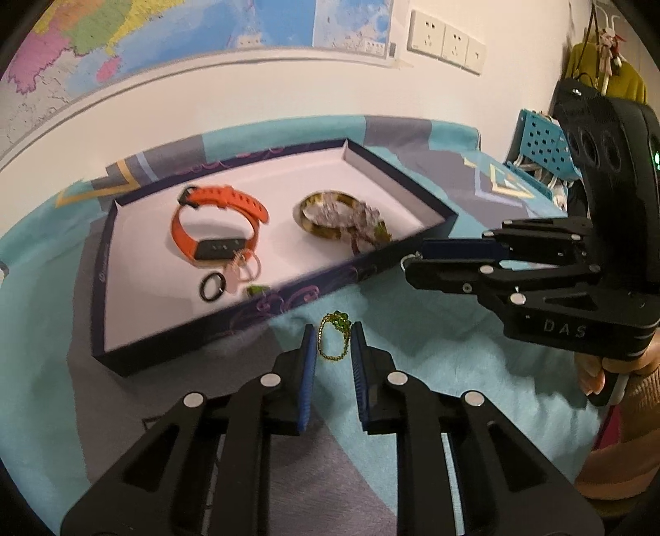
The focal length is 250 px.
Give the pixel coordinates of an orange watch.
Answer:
(215, 225)

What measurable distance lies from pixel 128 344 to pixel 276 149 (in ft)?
0.821

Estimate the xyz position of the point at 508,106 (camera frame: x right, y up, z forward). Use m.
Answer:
(0.542, 0.493, 0.518)

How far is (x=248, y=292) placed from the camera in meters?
0.159

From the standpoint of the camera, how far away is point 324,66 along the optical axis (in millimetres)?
287

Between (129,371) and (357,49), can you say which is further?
(357,49)

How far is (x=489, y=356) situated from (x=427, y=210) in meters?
0.151

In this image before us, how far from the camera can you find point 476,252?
13.9 cm

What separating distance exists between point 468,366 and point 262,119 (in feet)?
1.217

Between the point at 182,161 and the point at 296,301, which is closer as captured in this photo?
the point at 296,301

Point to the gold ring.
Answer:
(333,338)

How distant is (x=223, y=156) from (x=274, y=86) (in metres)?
0.121

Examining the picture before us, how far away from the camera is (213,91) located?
0.243m

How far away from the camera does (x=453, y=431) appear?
6.2cm

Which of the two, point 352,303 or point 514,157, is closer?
point 352,303

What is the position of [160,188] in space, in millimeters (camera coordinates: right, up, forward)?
(-183, 84, 216)

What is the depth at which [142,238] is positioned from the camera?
0.192 m

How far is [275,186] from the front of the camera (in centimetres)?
26.1

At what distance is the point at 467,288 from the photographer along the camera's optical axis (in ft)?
0.382
